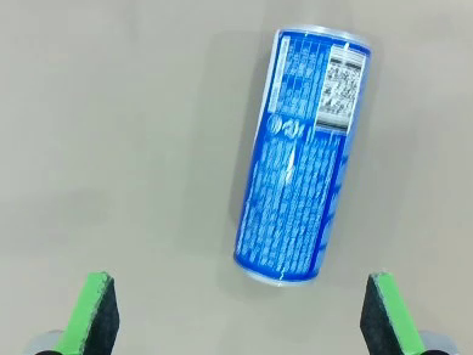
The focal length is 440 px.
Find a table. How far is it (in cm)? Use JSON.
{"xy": [38, 62], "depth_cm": 25.5}
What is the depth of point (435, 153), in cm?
27.6
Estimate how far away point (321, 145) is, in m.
0.218
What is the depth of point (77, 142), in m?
0.268
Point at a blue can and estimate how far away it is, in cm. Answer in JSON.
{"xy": [302, 170], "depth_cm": 22.2}
